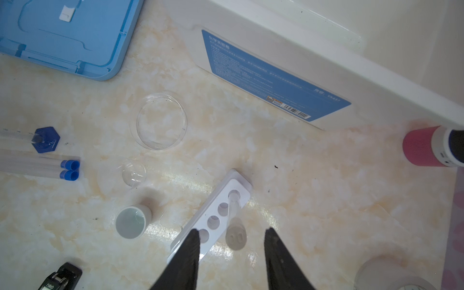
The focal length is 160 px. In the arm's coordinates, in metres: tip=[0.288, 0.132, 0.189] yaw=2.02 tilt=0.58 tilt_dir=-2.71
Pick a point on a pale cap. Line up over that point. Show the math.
Pale cap: at (235, 237)
Spot straight below the gripper: (228, 226)
Error right in the image ≈ 0.006 m
Error up in the image ≈ -0.006 m
Image right, in the arm's axes = (cos(yaw), sin(yaw)) = (cos(2.02), sin(2.02)) = (-0.434, 0.901)
Image up, in the arm's axes = (-sin(yaw), cos(yaw)) = (-0.901, -0.434)
Move = error right * image right + error up * image up = 0.006 * (-0.434, 0.901) + (-0.006) * (-0.901, -0.434) = (0.003, 0.008) m
Goal = tip + move = (0.288, 0.132) + (0.003, 0.008) = (0.291, 0.140) m
Distance to move = sqrt(0.003^2 + 0.008^2) = 0.009 m
Already lined up (within 0.02 m)? 0.009 < 0.02, so yes
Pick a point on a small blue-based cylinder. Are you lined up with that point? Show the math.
Small blue-based cylinder: at (45, 139)
Spot straight below the gripper: (228, 226)
Error right in the image ≈ -0.300 m
Error up in the image ≈ 0.082 m
Image right, in the arm's axes = (cos(yaw), sin(yaw)) = (cos(2.02), sin(2.02)) = (-0.434, 0.901)
Image up, in the arm's axes = (-sin(yaw), cos(yaw)) = (-0.901, -0.434)
Move = error right * image right + error up * image up = -0.300 * (-0.434, 0.901) + 0.082 * (-0.901, -0.434) = (0.056, -0.306) m
Goal = tip + move = (0.288, 0.132) + (0.056, -0.306) = (0.344, -0.174) m
Distance to move = sqrt(0.056^2 + (-0.306)^2) = 0.311 m
Lined up (within 0.02 m)? 0.311 >= 0.02, so no
